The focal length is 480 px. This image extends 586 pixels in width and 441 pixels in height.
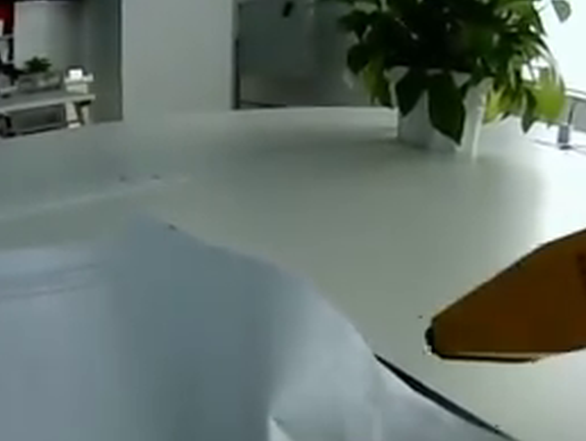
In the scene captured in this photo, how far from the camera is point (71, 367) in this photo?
0.542 feet

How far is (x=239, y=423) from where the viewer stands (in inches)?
5.34

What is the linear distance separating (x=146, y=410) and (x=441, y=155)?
0.623 metres

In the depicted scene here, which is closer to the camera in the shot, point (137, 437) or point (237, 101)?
point (137, 437)

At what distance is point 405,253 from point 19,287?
23.9 cm

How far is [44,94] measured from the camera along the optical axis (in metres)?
2.574

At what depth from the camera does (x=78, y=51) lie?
5892 mm

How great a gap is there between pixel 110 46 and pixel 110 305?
9.323 ft

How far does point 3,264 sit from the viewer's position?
249mm

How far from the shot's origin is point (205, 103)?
2.938 metres

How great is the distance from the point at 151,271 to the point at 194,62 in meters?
2.788

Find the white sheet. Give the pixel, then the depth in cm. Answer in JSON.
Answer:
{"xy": [76, 396], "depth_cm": 14.9}

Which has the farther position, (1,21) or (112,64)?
(1,21)

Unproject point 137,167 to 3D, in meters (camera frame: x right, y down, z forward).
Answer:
(-0.183, -0.066, 0.546)

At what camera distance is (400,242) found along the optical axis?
0.335 meters

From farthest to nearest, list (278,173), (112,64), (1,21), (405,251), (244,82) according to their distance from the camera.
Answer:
(1,21), (244,82), (112,64), (278,173), (405,251)

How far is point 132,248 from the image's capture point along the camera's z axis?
0.285 meters

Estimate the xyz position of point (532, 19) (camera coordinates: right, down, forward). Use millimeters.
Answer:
(378, -332, 650)
